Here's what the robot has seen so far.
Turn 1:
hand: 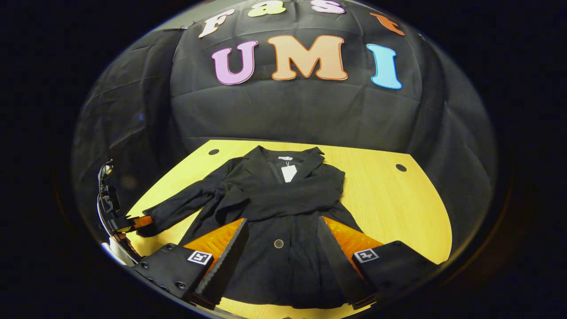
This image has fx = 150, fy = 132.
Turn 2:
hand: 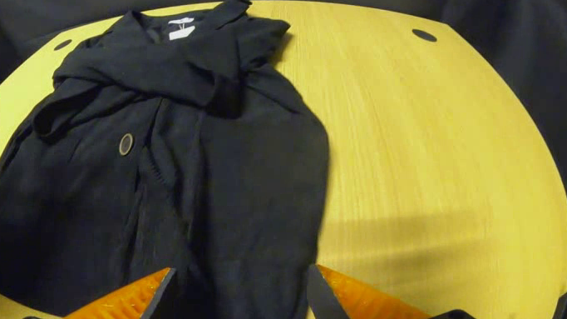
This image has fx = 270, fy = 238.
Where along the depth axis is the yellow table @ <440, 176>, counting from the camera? 0.232 meters
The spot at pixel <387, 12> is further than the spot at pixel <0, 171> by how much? 0.356 meters
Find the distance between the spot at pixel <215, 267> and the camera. 0.171 meters
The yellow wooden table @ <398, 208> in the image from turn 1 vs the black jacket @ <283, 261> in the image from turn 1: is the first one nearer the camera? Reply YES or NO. NO
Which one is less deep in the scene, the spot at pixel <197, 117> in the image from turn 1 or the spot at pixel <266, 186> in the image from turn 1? the spot at pixel <266, 186> in the image from turn 1
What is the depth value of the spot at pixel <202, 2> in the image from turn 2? 0.638 meters
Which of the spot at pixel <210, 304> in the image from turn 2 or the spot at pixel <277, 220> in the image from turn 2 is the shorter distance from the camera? the spot at pixel <210, 304> in the image from turn 2
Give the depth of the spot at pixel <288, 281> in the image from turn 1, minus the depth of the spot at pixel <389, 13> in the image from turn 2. -0.368 meters
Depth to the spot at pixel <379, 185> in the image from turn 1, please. 0.384 meters
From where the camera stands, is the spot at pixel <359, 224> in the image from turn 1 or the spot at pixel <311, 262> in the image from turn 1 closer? the spot at pixel <311, 262> in the image from turn 1
